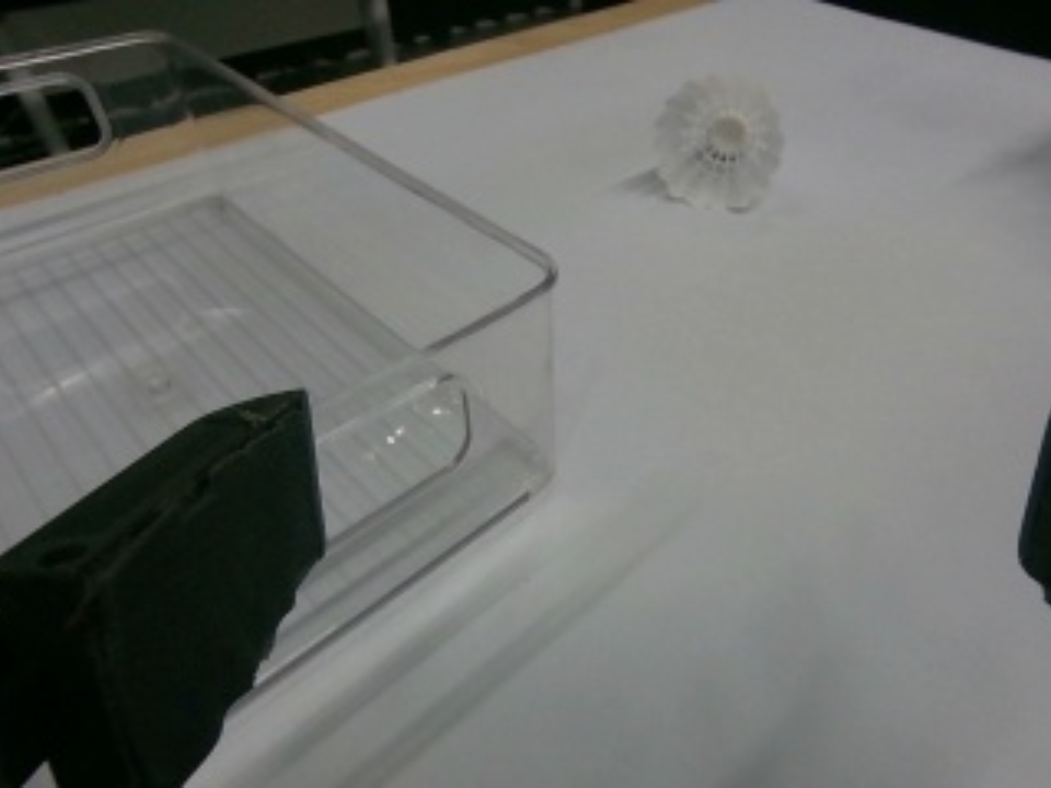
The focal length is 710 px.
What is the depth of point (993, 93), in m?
0.482
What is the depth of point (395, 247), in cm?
23.5
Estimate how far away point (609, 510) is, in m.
0.216
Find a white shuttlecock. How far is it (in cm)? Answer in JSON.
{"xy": [717, 123], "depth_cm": 34.4}
